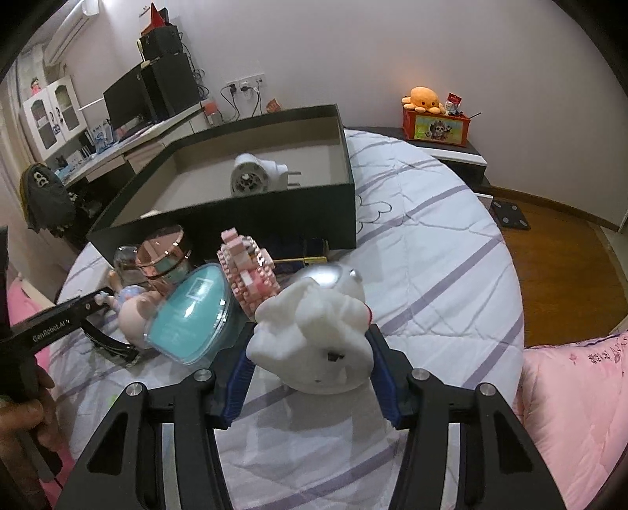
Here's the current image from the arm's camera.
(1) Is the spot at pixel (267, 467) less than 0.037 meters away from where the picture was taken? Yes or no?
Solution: no
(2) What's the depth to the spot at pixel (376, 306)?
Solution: 0.145 meters
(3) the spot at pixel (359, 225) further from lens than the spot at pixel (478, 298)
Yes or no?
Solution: yes
